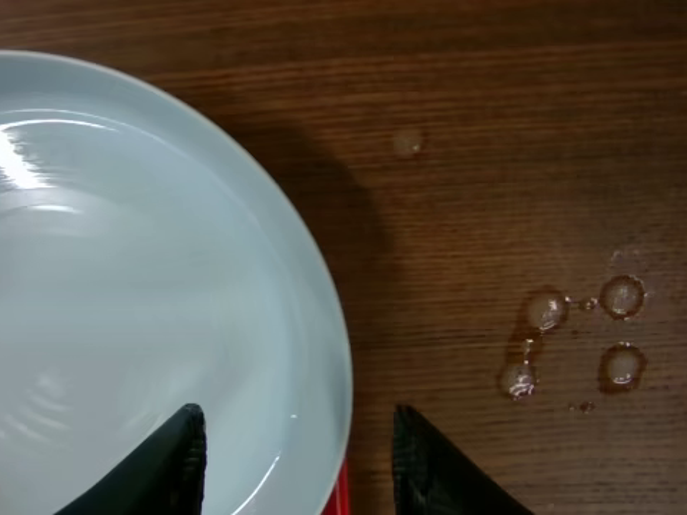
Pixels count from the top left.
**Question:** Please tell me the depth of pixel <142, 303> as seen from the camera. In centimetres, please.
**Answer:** 14.6 cm

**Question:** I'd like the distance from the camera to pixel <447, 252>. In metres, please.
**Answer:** 0.164 m

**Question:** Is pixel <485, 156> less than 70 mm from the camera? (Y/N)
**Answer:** N

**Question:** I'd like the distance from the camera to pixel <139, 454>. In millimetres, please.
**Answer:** 68 mm

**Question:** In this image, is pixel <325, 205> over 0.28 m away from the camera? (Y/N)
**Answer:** N

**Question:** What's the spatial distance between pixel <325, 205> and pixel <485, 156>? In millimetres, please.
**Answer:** 57 mm

